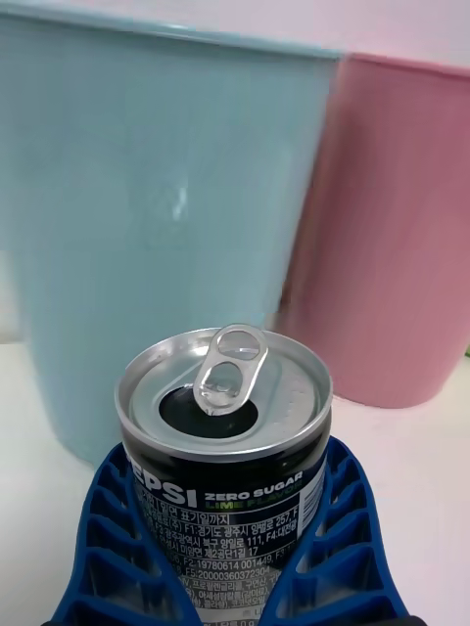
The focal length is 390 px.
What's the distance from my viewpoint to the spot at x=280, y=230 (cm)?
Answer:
about 16.9 cm
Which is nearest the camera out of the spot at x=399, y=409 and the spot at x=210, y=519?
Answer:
the spot at x=210, y=519
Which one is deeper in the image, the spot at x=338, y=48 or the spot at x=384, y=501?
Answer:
the spot at x=338, y=48
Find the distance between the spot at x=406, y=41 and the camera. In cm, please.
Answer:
about 28.4 cm
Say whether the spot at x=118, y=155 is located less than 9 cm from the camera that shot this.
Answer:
no
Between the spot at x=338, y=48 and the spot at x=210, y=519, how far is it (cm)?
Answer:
about 31.0 cm
